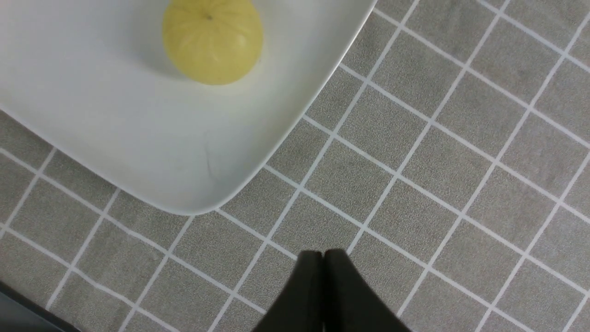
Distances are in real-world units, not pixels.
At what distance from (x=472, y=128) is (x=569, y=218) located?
8.5cm

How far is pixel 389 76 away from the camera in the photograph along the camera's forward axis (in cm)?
26.9

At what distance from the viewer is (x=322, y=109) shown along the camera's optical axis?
0.270 m

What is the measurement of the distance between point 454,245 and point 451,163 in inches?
2.07

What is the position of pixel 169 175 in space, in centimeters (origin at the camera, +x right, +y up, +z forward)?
(-8.4, -0.1, 26.1)

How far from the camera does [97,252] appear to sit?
10.69 inches

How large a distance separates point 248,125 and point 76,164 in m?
0.115

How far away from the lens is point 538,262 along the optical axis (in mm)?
270

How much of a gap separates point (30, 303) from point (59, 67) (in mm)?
152

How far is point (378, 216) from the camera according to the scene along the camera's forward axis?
10.64 inches

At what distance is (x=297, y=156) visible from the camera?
0.270 m

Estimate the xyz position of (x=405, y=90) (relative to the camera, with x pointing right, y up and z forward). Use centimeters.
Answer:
(6.6, 5.4, 26.9)

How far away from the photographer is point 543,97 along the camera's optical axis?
26.9 centimetres

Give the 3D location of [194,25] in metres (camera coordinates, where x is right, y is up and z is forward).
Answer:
(-0.056, 0.076, 0.216)

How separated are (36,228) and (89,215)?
36mm

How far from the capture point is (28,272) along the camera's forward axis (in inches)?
10.71

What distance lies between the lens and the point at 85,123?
10.31 inches

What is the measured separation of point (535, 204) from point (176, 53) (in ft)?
0.776
